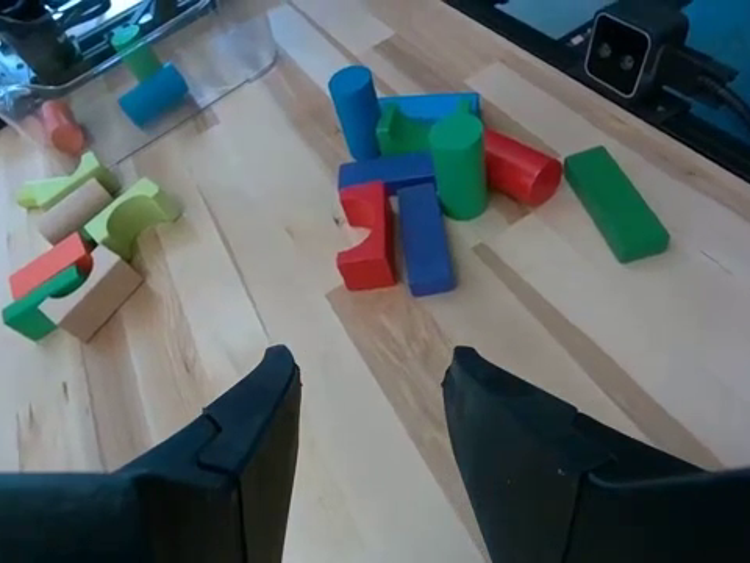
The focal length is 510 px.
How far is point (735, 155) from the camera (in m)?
0.284
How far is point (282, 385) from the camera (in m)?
0.084
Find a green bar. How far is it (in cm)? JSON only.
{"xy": [616, 202], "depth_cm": 27.6}
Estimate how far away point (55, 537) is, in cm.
3.7
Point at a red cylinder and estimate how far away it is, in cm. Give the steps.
Position in the image: (521, 166)
Opposite edges: (502, 195), (527, 146)
Size in pixels = sqrt((527 - 502)^2 + (195 - 146)^2) = 55 px
Physical size: about 3.1 cm
Distance from the camera = focal length * physical size / size in pixels = 510 * 3.1 / 55 = 28.7 cm
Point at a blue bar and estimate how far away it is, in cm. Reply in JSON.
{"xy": [421, 236], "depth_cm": 30.2}
